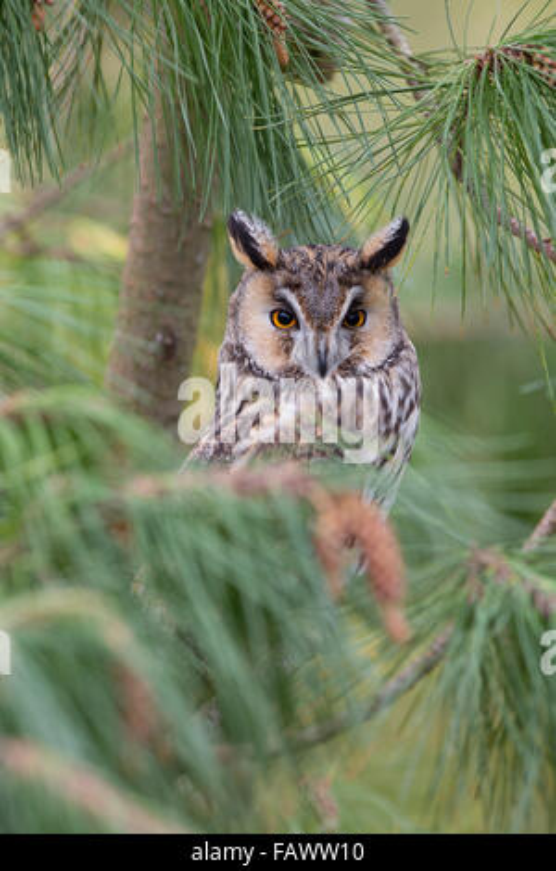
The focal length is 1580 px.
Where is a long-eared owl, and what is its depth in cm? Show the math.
Pixel: (317, 356)
Edges: (303, 249), (369, 497)
Apparent size = sqrt((369 - 303)^2 + (497 - 249)^2) = 257 px
Physical size ≈ 14.0 cm
Depth = focal length * physical size / apparent size = 1580 * 14.0 / 257 = 86.1 cm
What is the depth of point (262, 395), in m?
0.885
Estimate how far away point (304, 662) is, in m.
0.536
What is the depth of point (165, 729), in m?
0.507
